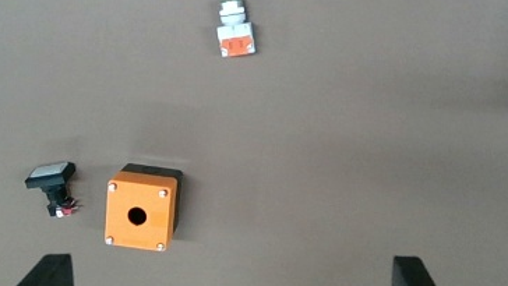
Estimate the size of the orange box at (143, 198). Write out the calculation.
Actual span ≈ 9.4 cm
Endpoints: (137, 248), (147, 166)
Span in the image = √((147 - 137)² + (248 - 166)²) = 83 px
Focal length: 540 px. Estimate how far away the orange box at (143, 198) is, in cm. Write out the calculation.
Distance = focal length × actual span / span in the image = 540 × 9.4 / 83 = 61.2 cm
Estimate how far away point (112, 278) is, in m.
0.686
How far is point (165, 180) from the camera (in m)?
0.625
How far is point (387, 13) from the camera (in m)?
0.615
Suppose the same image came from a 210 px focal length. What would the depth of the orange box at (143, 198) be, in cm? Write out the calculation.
Distance = focal length × actual span / span in the image = 210 × 9.4 / 83 = 23.8 cm
